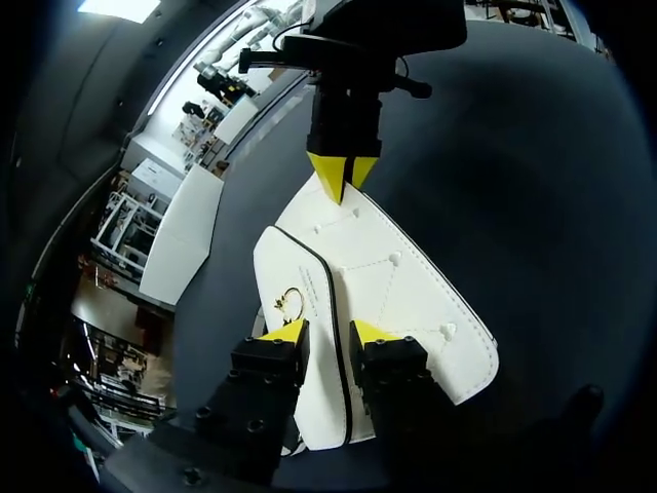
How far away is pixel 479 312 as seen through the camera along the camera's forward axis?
4.60 inches

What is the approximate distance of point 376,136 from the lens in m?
0.14

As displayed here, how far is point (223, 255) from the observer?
1.424 feet

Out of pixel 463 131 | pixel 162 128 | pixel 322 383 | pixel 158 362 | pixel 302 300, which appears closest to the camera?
pixel 322 383

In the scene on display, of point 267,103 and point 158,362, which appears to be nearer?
point 267,103

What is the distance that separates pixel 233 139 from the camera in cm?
126.8

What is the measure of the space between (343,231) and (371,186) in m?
0.11

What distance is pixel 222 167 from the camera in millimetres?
4532

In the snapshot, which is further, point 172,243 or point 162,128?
point 162,128

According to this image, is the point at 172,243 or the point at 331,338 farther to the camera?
the point at 172,243

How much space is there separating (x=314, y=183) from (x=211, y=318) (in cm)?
32.9

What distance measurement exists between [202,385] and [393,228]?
0.42 m

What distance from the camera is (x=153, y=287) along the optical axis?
20.03 inches

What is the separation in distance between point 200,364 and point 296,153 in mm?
465

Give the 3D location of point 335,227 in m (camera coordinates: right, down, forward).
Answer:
(0.005, -0.013, 0.160)

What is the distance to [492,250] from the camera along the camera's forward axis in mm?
127

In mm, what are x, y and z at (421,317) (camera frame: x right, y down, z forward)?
(45, 35, 93)

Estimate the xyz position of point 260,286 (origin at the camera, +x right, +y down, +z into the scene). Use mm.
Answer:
(-64, 39, 197)

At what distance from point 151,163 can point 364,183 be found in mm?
5728

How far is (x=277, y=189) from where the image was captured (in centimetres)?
38.6

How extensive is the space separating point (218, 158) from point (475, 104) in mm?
5658

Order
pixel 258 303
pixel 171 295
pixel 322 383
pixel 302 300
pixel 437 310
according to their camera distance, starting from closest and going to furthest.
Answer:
pixel 437 310 → pixel 322 383 → pixel 302 300 → pixel 258 303 → pixel 171 295

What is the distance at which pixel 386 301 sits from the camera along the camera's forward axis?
0.11 metres
